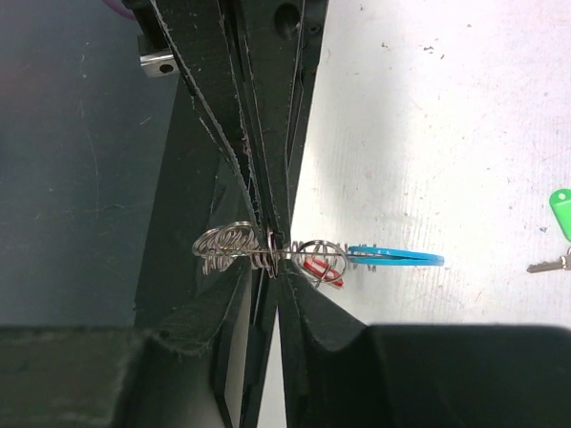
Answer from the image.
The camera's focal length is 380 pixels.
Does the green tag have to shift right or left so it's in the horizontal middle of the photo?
left
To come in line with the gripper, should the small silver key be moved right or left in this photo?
left
